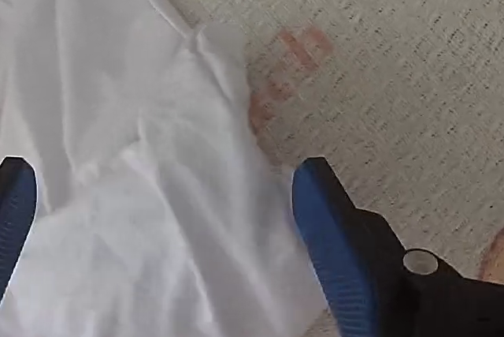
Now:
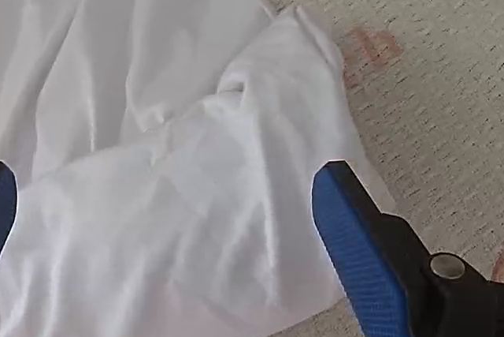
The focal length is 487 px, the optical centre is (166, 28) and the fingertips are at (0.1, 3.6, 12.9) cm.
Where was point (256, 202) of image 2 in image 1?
[181, 251]
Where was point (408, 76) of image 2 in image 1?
[345, 72]
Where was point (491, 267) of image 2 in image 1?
[476, 268]
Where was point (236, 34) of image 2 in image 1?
[154, 67]
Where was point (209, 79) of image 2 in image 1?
[137, 120]
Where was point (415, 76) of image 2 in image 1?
[353, 71]
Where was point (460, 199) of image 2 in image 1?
[427, 200]
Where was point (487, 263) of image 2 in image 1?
[471, 265]
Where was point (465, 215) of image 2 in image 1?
[437, 217]
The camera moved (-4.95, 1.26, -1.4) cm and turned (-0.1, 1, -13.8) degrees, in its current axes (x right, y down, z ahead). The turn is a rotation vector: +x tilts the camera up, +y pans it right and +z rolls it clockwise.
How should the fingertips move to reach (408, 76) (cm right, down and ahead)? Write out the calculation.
Same point in image 1: (345, 72)
Lens distortion: too large to triangulate
Depth: about 21.1 cm
Right of the camera: about 11.5 cm
Down from the camera: about 2.3 cm
Offset = (right, down, depth) - fingertips = (11.5, 2.3, 21.1) - (0.1, 3.6, 12.9) = (11.4, -1.3, 8.2) cm
Between the fingers? no
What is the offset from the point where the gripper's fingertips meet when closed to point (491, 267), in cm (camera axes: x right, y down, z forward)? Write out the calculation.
Same point in image 1: (476, 268)
Lens distortion: too large to triangulate
Depth: about 15.2 cm
Right of the camera: about 13.7 cm
Down from the camera: about 10.0 cm
Offset = (right, down, depth) - fingertips = (13.7, 10.0, 15.2) - (0.1, 3.6, 12.9) = (13.6, 6.4, 2.3) cm
Between the fingers? no
